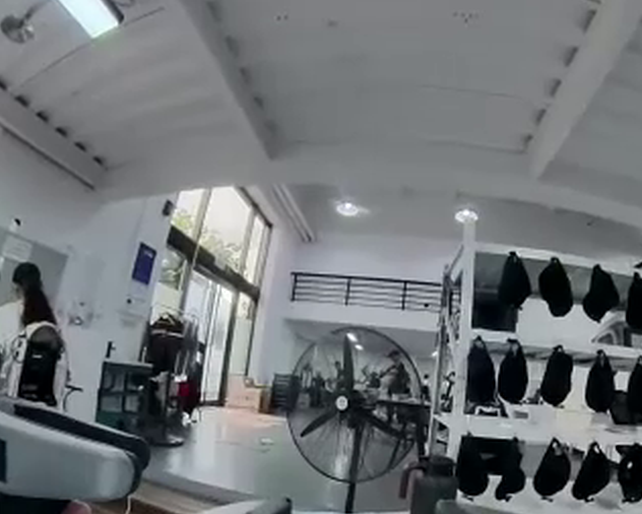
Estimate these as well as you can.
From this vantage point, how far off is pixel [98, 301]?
The camera is 280.8 cm from pixel [98, 301].
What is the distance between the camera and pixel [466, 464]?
93.9 cm, roughly.
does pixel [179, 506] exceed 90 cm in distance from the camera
Yes
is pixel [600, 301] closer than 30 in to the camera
No
